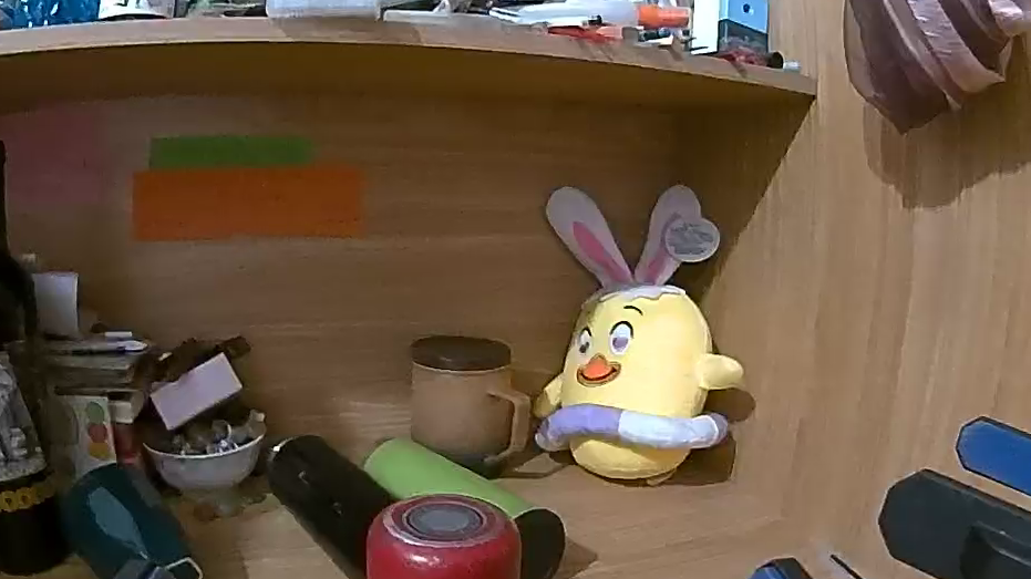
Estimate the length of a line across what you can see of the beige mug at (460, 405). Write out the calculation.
Actual span ≈ 10.7 cm
Opposite edges: (411, 405), (529, 405)
Span in the image = 529 - 411 = 118 px
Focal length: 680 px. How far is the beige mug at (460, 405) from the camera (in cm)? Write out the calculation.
Depth = focal length * actual span / span in the image = 680 * 10.7 / 118 = 61.7 cm
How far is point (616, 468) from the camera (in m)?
0.584
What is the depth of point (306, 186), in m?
0.584
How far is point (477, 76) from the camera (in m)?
0.487
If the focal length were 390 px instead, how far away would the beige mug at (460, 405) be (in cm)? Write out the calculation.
Depth = focal length * actual span / span in the image = 390 * 10.7 / 118 = 35.4 cm
